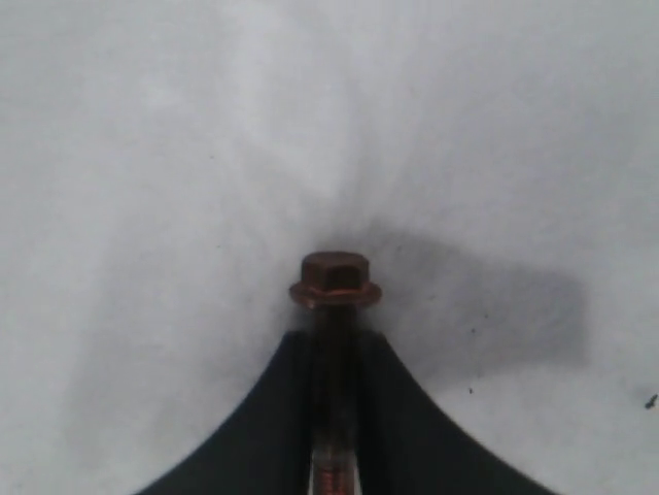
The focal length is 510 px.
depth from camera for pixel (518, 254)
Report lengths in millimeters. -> approximately 134 mm
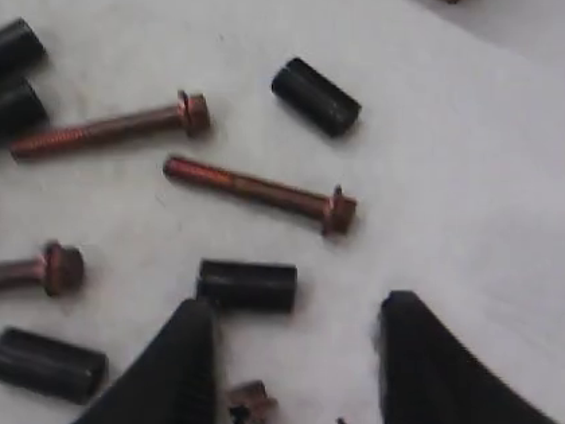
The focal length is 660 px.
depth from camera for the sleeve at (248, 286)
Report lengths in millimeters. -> approximately 221 mm
